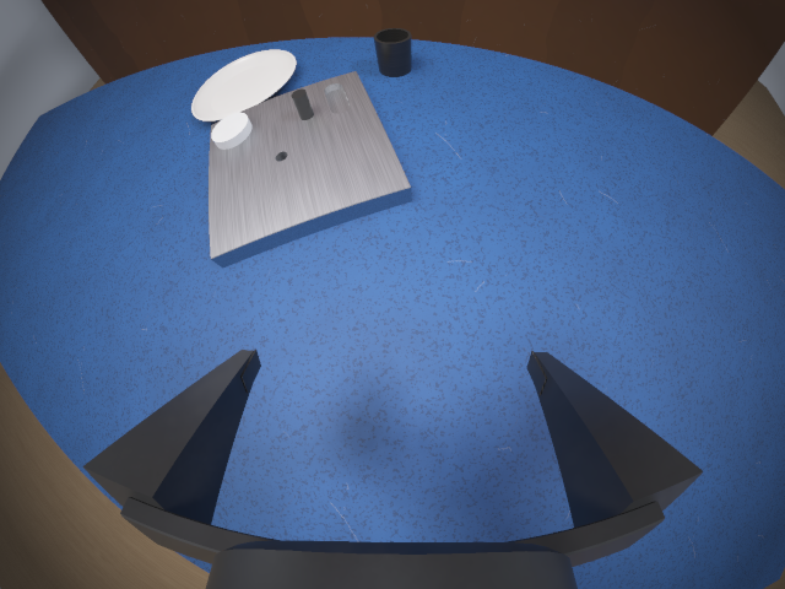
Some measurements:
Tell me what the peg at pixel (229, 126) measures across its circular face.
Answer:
~1.6 inches
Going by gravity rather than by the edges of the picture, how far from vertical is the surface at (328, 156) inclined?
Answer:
~90°
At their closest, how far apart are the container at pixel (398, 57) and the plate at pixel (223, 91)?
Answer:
~3.7 inches
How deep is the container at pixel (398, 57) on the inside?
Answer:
~1.7 inches
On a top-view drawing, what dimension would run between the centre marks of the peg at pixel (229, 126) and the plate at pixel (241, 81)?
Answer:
~4.3 inches
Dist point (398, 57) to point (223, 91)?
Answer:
~8.8 inches
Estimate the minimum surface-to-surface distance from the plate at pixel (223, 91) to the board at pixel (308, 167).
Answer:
~0.2 inches
